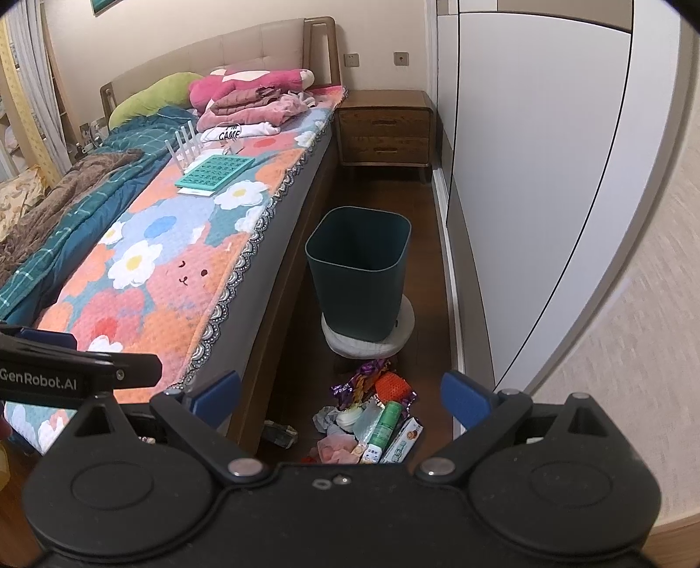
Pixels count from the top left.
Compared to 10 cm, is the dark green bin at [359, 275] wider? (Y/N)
Y
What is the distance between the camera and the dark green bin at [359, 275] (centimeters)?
67
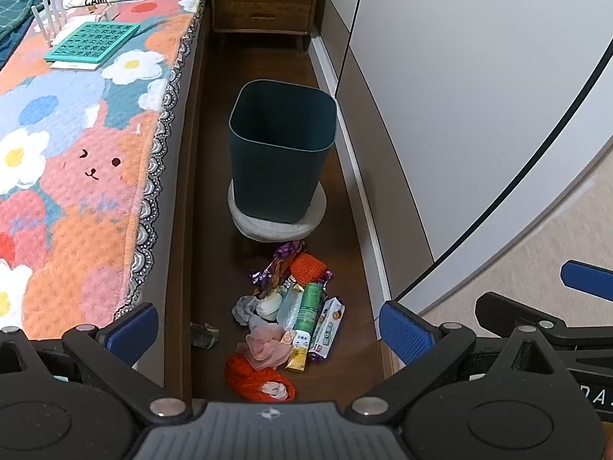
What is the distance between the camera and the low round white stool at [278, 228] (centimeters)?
88
